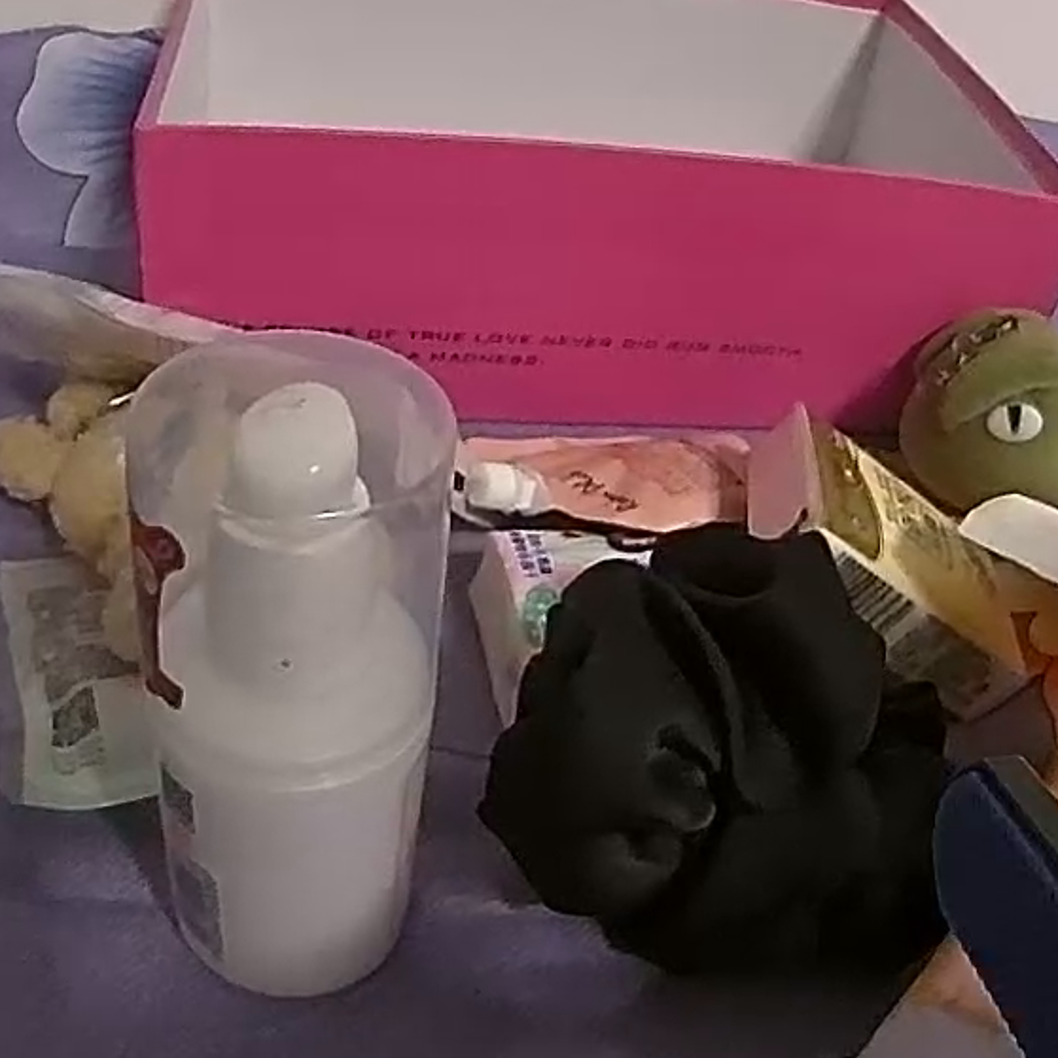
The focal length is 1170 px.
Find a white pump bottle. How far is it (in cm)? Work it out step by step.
Pixel: (292, 714)
Endpoints: (144, 670), (437, 659)
Size in pixels = sqrt((437 - 144)^2 + (670 - 659)^2) = 293 px
Real size: about 4.2 cm
Depth = focal length * real size / size in pixels = 1170 * 4.2 / 293 = 16.8 cm
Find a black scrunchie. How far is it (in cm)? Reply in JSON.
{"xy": [718, 752], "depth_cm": 18.1}
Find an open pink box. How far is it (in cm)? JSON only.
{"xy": [604, 260], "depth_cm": 31.7}
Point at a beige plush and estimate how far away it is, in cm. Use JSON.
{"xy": [74, 468], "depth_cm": 27.9}
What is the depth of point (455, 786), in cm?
24.1
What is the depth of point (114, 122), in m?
0.449
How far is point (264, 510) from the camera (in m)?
0.145
